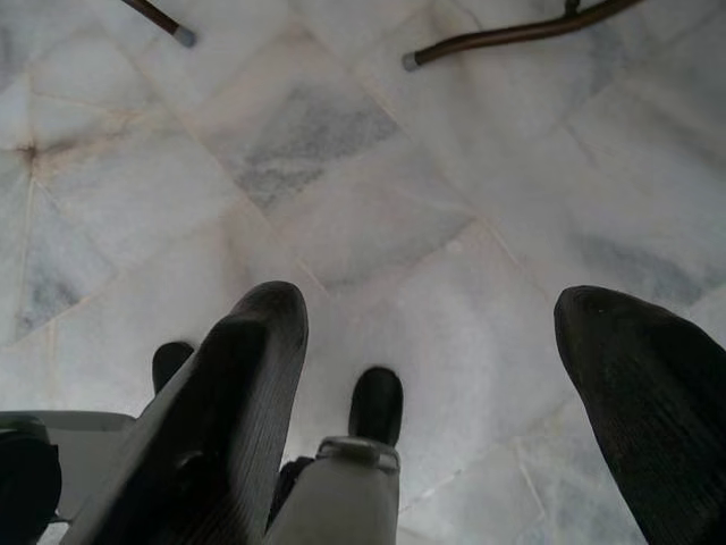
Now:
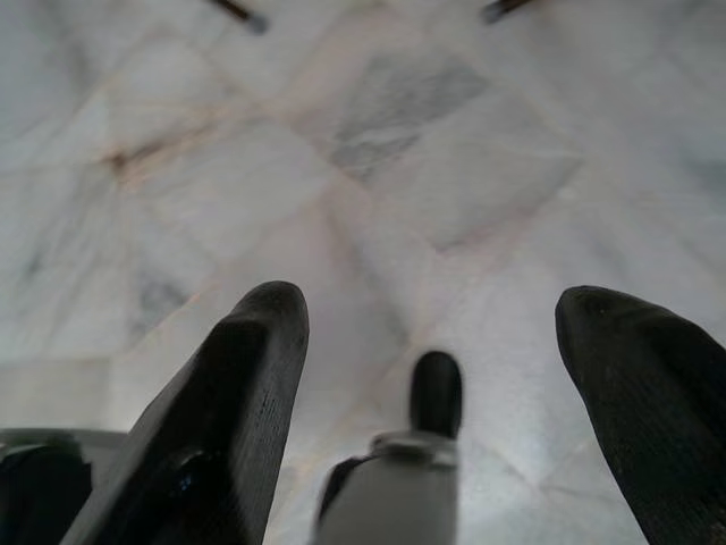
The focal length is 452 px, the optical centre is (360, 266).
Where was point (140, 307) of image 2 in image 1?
[30, 303]
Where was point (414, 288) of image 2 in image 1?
hidden
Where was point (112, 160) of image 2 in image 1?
[25, 151]
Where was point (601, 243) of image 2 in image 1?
[478, 298]
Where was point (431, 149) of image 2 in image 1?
[334, 186]
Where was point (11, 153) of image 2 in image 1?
out of view
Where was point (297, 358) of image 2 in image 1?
on the gripper
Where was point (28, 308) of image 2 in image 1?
out of view
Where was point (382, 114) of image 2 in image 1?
[293, 144]
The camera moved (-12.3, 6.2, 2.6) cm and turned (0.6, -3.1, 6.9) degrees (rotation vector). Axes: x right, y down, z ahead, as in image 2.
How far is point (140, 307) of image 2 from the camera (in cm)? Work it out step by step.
Match in image 1: (30, 303)
Lens distortion: small
Corrected for the turn = (30, 303) rotated by (-0.6, 3.1, -6.9) degrees = (72, 343)
Disparity in x = 72 - 140 = -68 px
Pixels from centre = 72 - 360 = -288 px
Depth = (focal length × move right - pixels from centre × move ahead) / disparity = (452 × (-12.3) - (-288) × 2.6) / (-68) = (-5559.6 - (-748.8)) / (-68) = -4810.8 / (-68) = 70.7 cm
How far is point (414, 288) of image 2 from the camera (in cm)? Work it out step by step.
Match in image 1: hidden, so can't triangulate
Depth by eye ≈ 64.1 cm
